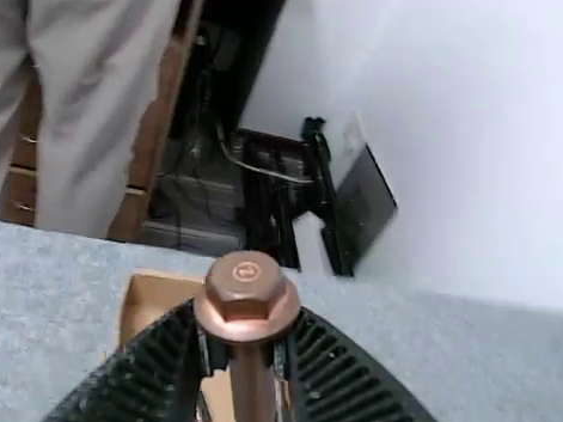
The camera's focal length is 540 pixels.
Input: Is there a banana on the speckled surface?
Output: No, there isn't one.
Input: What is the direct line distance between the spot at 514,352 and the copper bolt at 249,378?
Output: Approximately 55.8 cm.
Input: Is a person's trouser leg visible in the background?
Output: Yes, on the left.
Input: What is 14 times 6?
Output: 84.
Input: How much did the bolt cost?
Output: The photo can't tell us that.
